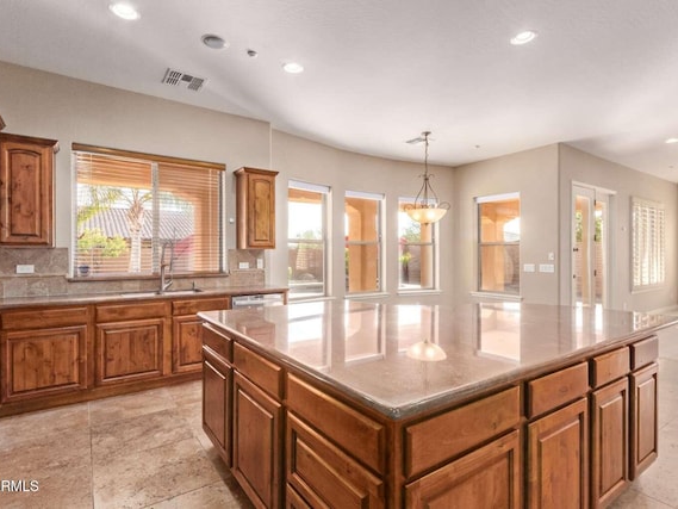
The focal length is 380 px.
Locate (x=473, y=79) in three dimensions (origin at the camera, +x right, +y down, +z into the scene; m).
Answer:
(1.23, -1.60, 3.49)

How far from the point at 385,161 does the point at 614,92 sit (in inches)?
127

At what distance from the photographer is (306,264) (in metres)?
5.53

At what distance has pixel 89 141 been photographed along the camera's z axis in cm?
372

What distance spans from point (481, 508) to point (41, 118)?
4.47 metres

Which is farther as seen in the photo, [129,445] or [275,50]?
[275,50]

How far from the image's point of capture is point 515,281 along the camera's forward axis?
615 cm

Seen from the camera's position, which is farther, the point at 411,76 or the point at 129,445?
the point at 411,76

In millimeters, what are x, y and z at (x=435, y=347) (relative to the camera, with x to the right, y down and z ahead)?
(389, 374, 1540)

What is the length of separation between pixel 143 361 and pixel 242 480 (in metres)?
2.15

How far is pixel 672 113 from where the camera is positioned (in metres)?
4.30

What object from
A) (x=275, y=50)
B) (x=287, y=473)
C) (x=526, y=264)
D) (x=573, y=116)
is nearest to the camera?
(x=287, y=473)

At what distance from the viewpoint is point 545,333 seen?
1.79 meters

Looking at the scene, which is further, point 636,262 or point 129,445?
point 636,262

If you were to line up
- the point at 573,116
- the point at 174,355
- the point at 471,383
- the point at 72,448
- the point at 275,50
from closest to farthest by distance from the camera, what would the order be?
the point at 471,383 < the point at 72,448 < the point at 275,50 < the point at 174,355 < the point at 573,116

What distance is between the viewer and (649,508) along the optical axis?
1932 millimetres

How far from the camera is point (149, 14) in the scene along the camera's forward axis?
2616 mm

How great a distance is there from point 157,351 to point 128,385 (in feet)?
1.29

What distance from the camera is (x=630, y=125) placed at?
15.5ft

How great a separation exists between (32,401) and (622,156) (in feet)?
26.9

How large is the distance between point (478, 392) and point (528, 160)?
217 inches

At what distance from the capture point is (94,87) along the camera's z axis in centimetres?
375

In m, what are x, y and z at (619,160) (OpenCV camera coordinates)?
(4.69, -1.58, 6.44)
